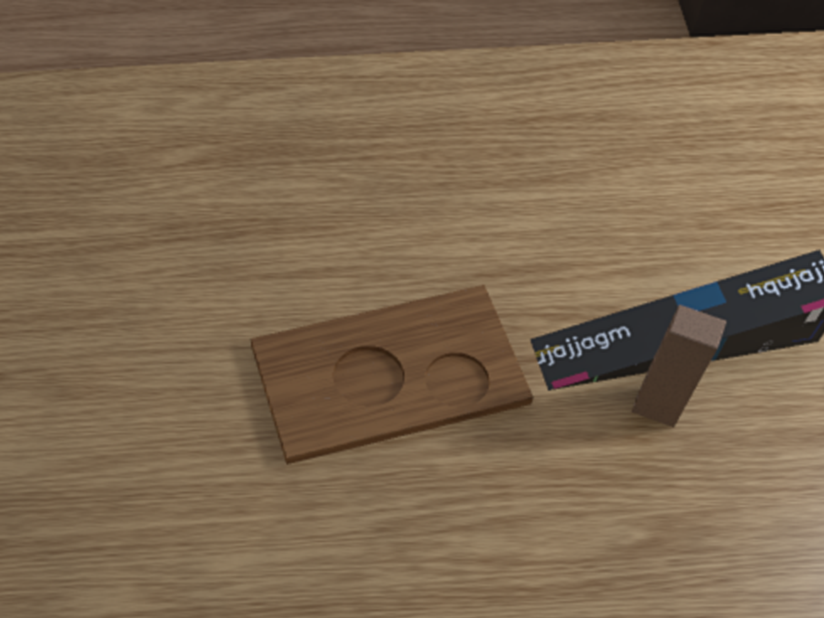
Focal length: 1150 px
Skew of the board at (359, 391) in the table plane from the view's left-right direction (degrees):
18
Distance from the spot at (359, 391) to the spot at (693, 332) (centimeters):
21.5
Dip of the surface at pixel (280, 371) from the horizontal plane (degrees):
0
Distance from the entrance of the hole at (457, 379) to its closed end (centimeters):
0.5
